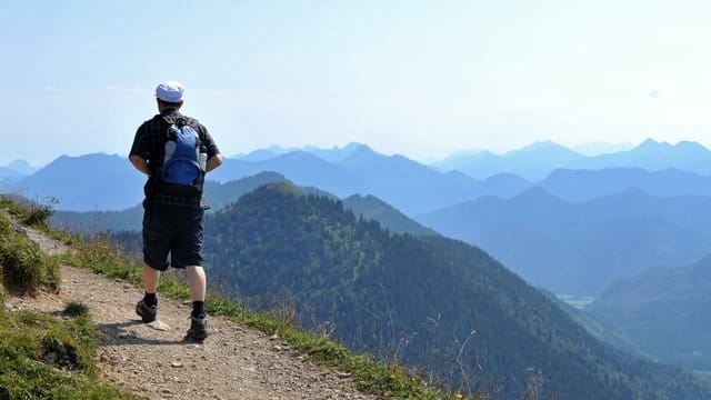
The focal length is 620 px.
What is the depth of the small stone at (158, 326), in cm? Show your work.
Endpoints: (147, 324), (170, 330)
Actual size: about 30.8 cm
Size in the image = sqrt((170 - 147)^2 + (330 - 324)^2) = 24 px
Distance from the camera = focal length * actual size / size in the image = 620 * 30.8 / 24 = 795.7 cm
